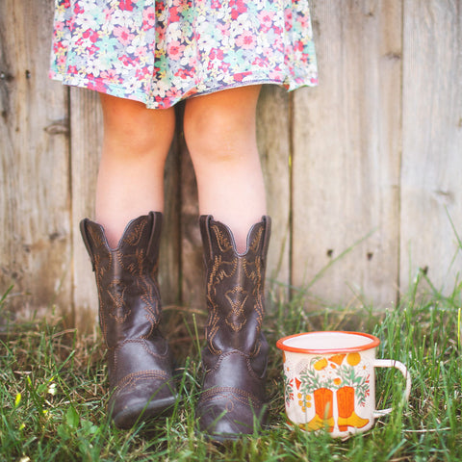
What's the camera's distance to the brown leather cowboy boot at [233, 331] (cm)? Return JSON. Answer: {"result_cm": 82.6}
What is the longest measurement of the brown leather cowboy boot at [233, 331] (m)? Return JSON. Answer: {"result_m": 0.250}
